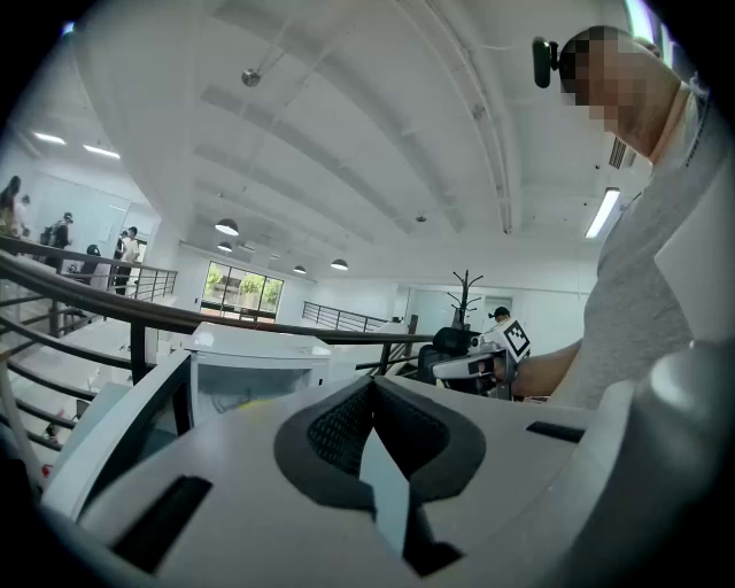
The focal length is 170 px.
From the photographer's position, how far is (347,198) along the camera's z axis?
3.867 metres

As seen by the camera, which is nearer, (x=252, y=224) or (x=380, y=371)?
(x=380, y=371)

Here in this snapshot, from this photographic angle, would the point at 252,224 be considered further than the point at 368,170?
Yes

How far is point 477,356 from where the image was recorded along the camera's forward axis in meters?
0.260

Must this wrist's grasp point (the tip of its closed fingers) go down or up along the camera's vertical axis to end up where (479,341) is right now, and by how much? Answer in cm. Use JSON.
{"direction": "down", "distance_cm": 4.3}

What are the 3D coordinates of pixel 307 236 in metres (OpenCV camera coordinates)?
(-2.155, -1.979, 5.661)

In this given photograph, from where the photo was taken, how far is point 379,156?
2.532m

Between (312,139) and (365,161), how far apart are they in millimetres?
1003

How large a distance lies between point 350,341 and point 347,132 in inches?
118.41

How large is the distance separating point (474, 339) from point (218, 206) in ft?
21.021

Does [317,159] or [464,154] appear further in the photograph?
[317,159]

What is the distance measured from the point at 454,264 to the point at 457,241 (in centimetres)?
62.5

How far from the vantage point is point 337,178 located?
3.144m

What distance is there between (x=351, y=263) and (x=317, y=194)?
2944 mm

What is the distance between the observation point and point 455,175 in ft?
8.144

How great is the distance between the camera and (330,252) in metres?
6.489

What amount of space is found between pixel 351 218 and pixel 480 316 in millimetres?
4706

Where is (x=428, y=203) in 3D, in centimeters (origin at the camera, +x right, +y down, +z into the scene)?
(131.1, -198.1, 349.6)

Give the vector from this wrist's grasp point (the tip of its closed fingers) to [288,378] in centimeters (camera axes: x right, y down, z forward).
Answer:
(-29.6, 25.1, 44.2)

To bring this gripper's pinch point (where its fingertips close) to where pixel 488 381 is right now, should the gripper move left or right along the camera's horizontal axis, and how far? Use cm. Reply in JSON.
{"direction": "right", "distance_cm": 20.6}

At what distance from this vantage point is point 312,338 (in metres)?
0.683

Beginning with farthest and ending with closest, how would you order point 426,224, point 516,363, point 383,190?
point 426,224 > point 383,190 > point 516,363

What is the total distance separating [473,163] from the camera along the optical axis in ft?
6.911

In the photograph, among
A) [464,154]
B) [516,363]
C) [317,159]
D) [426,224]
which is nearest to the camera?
[516,363]

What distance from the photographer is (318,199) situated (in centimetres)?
408.1

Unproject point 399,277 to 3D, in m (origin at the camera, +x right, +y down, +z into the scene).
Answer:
(0.869, -0.468, 5.067)

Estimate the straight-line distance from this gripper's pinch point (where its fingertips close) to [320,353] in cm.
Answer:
44.0
